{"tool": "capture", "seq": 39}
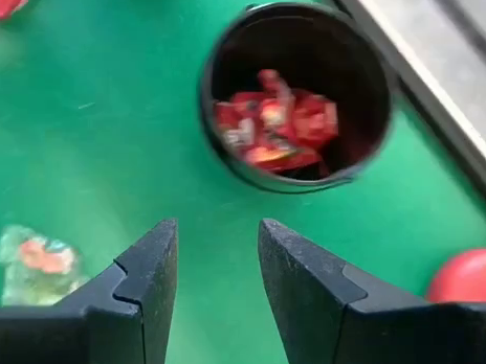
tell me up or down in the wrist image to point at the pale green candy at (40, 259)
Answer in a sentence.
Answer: To point right at the pale green candy at (40, 259), the image-frame shift for the gripper is down.
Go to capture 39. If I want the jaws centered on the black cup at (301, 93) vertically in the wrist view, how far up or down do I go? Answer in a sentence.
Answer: In the eye-in-hand camera, the up/down gap between the gripper's aim and the black cup at (301, 93) is 17 millimetres up.
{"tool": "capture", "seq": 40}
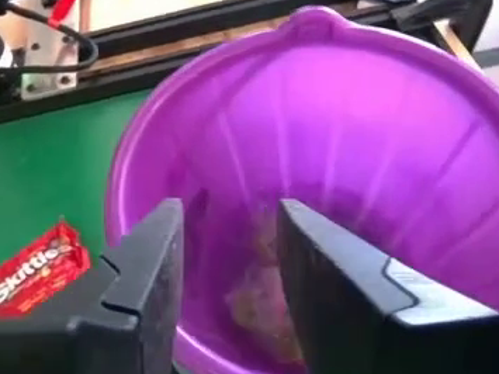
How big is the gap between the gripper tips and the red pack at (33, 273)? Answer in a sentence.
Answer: From the end effector fingertips to the red pack at (33, 273) it is 240 millimetres.
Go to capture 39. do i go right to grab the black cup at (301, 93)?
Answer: yes
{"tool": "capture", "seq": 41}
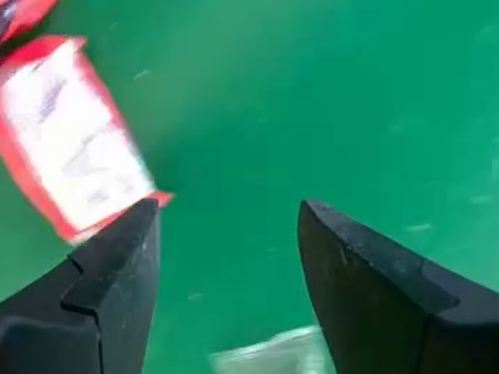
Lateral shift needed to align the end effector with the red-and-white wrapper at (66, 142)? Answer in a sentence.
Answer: To line the gripper up with the red-and-white wrapper at (66, 142), it needs to move 54 millimetres to the left.
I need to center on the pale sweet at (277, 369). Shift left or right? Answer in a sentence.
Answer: To line up with the pale sweet at (277, 369), the gripper must shift right.
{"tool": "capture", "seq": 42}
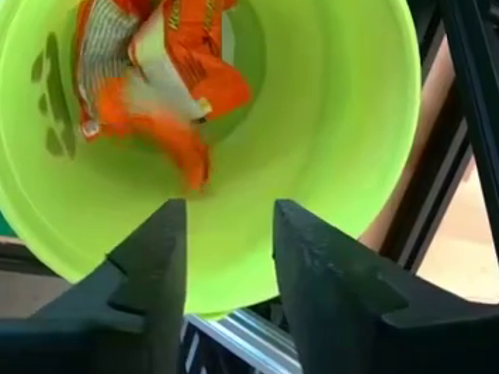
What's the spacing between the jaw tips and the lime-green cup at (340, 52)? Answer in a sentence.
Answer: Right now, the lime-green cup at (340, 52) is 105 millimetres from the gripper tips.
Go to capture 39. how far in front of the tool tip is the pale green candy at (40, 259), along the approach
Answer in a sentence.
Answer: Projected onto the approach axis, the distance from the fingertips to the pale green candy at (40, 259) comes to 184 millimetres.
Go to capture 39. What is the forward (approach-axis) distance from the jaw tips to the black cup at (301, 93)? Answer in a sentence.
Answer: Along where the gripper points, the separation between its tips and the black cup at (301, 93) is 248 millimetres.
